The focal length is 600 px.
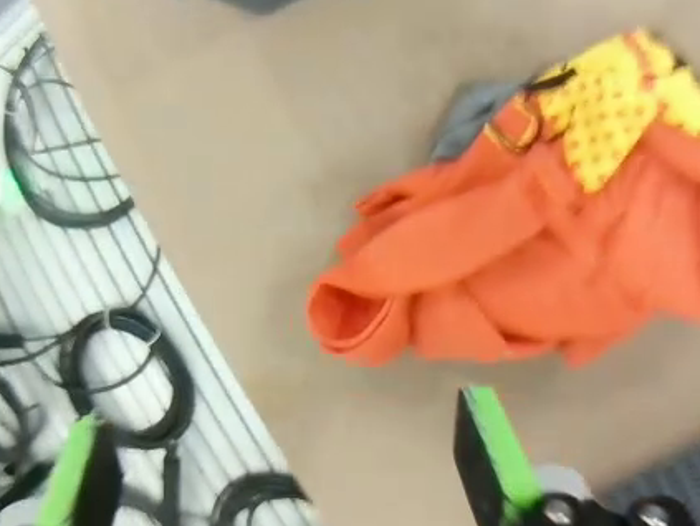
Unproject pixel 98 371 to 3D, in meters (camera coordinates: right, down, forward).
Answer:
(-0.308, 0.133, 0.689)

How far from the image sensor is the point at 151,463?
0.699m

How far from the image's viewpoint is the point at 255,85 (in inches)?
17.68

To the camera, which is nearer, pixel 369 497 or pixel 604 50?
pixel 604 50

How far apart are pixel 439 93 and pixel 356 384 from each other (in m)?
0.234

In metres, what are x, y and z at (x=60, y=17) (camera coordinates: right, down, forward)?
(-0.258, -0.224, 0.470)

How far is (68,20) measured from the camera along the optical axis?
469 mm

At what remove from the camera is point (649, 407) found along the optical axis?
17.00 inches

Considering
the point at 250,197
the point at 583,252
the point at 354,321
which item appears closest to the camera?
the point at 583,252

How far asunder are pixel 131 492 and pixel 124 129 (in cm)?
48.3

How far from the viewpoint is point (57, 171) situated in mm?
655

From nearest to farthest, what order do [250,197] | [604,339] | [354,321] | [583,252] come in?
1. [583,252]
2. [604,339]
3. [354,321]
4. [250,197]

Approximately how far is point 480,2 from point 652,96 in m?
0.155

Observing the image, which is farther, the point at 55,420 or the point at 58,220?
the point at 55,420

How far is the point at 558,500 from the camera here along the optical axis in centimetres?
9.5

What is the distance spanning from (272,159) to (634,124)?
0.867 ft

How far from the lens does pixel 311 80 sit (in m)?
0.440

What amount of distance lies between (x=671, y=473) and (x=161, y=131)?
0.494 metres

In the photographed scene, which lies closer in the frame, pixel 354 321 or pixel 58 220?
pixel 354 321

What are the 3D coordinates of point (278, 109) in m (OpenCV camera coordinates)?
(-0.054, -0.117, 0.449)

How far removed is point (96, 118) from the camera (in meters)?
0.479

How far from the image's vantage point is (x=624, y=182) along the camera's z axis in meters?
0.346

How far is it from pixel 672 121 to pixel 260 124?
295mm
